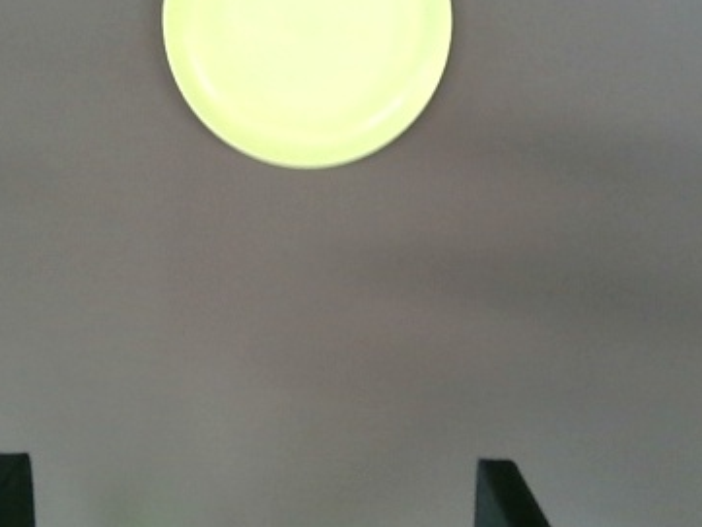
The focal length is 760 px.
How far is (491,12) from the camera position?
489 millimetres

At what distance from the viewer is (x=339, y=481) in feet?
2.10

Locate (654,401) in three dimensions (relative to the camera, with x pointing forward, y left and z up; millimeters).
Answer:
(622, -241, -109)

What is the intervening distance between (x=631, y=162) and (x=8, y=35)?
0.44 meters

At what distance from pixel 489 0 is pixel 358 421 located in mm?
335

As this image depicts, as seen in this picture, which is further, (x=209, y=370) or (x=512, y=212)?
(x=209, y=370)

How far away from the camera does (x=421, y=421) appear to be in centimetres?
61.8

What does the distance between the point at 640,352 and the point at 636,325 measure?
0.03m

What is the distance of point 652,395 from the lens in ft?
2.03

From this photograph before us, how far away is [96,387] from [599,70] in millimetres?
441

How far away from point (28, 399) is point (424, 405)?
31.4 centimetres

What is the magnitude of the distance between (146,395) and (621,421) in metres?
0.38

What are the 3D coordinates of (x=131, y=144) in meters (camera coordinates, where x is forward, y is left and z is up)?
(0.512, 0.153, 0.083)

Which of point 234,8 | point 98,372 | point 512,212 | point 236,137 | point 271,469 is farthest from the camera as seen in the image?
point 271,469

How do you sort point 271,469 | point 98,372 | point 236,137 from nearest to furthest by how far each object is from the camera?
point 236,137 → point 98,372 → point 271,469

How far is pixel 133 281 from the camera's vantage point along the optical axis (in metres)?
0.56

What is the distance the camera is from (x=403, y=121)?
0.51m

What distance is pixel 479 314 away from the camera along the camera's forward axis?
1.908 feet

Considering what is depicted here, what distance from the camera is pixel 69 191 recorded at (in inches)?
20.59

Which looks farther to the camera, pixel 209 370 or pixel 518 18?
pixel 209 370

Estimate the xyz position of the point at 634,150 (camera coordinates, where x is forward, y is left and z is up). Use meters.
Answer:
(0.534, -0.199, 0.080)

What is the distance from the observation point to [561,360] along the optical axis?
0.60 meters

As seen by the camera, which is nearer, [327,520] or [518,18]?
[518,18]
